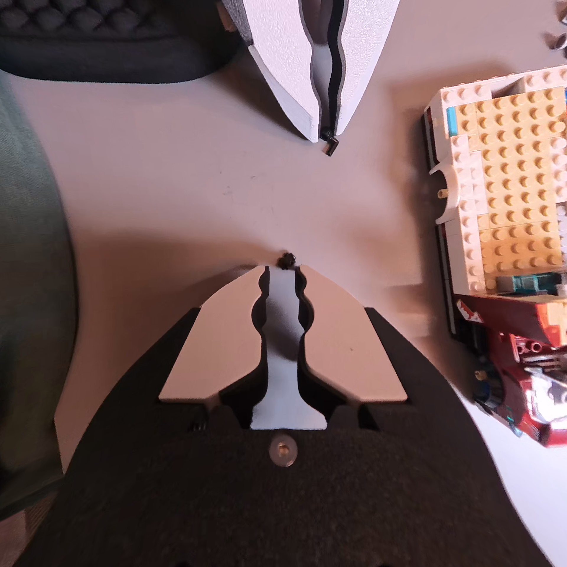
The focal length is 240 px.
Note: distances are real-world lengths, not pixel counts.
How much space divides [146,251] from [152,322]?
0.047 metres

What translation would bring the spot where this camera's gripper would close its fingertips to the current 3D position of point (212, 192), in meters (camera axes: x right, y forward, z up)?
(-0.045, 0.007, 0.049)

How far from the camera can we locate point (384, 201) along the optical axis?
144 mm

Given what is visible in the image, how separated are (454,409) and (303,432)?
40 millimetres

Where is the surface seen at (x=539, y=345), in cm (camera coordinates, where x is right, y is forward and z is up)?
(12.4, 11.6, -3.0)

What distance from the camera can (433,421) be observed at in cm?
5.8

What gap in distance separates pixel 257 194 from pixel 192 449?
13.4 cm

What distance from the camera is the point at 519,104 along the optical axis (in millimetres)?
118

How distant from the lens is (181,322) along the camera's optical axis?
3.46 inches

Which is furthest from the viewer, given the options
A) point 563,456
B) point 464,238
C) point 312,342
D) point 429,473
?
point 563,456

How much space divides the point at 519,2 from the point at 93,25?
23.9 centimetres

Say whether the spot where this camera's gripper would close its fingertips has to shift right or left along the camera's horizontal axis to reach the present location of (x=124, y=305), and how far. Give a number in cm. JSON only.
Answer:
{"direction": "left", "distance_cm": 10.5}

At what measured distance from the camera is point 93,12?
0.131 metres

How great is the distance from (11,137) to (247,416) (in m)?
0.221

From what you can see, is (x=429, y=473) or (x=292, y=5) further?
(x=292, y=5)

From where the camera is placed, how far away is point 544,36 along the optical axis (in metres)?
0.134

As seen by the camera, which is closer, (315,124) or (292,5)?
(292,5)

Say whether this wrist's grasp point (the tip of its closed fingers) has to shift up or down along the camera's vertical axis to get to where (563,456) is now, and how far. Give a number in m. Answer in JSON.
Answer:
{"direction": "down", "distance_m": 0.112}

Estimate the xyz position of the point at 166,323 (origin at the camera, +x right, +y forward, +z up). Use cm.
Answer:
(-7.7, 15.6, -2.6)

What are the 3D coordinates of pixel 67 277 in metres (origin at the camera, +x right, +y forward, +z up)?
(-0.138, 0.152, 0.004)

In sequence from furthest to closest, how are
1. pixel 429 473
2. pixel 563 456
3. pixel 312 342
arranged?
pixel 563 456 > pixel 312 342 > pixel 429 473

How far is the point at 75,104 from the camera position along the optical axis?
15.4 cm

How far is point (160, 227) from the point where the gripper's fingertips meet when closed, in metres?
0.084

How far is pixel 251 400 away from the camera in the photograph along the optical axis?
73mm

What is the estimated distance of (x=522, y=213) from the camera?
12.1cm

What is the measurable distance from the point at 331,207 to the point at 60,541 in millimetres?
155

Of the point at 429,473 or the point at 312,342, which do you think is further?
the point at 312,342
